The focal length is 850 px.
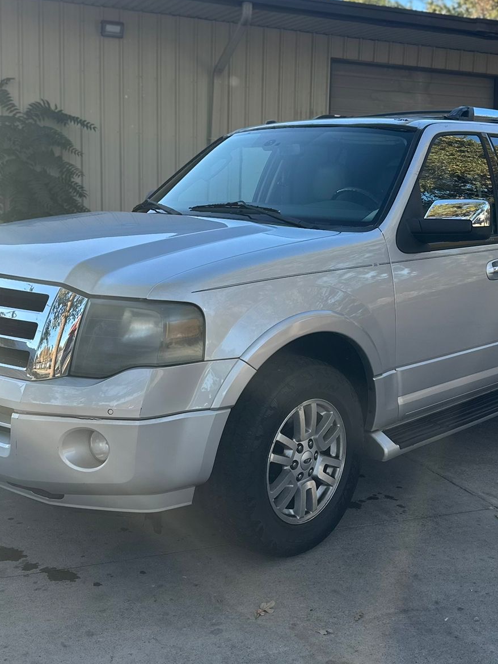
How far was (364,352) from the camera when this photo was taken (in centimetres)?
378

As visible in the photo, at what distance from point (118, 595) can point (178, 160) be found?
9022 millimetres

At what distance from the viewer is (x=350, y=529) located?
4.00 metres

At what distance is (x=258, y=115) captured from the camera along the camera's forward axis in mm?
12098

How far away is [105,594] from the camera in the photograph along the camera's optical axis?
3.34 m

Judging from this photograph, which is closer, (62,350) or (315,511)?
(62,350)

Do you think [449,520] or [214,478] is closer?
[214,478]

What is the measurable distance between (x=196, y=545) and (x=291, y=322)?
1147 millimetres

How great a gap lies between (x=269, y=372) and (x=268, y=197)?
135 cm

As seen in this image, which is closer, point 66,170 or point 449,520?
point 449,520

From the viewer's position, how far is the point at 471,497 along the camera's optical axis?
175 inches

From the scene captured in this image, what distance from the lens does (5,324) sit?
327 cm

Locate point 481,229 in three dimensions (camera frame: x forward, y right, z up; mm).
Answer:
(4332, 1202, 527)

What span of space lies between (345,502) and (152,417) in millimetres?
1220

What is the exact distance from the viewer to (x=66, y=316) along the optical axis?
10.1ft

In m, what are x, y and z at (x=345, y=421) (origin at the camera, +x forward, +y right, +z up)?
(3.72, 0.42, -0.39)

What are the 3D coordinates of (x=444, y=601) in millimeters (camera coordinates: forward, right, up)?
(3332, 774, -1069)

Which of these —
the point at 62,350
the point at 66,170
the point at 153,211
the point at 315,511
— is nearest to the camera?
the point at 62,350

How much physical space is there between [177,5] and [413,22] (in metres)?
3.09

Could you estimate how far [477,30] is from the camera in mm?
11502

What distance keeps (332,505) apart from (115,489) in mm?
1113

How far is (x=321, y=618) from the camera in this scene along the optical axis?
3197mm

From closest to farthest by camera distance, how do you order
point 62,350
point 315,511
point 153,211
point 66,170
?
point 62,350
point 315,511
point 153,211
point 66,170
